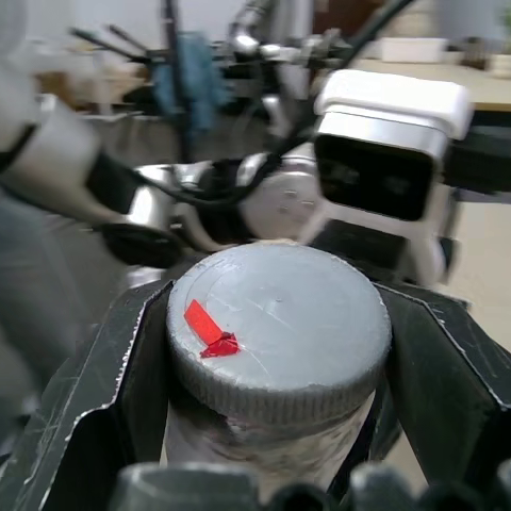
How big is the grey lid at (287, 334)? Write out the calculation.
Physical span: about 4.2 cm
Opposite edges: (169, 334), (390, 334)
Span in the image = 390 - 169 = 221 px
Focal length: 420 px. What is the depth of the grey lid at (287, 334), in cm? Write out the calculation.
Depth = focal length * physical span / span in the image = 420 * 4.2 / 221 = 8.0 cm
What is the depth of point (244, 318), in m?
0.083
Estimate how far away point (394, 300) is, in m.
0.088
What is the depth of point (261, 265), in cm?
9.6
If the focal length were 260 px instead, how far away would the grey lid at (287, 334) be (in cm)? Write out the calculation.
Depth = focal length * physical span / span in the image = 260 * 4.2 / 221 = 4.9 cm
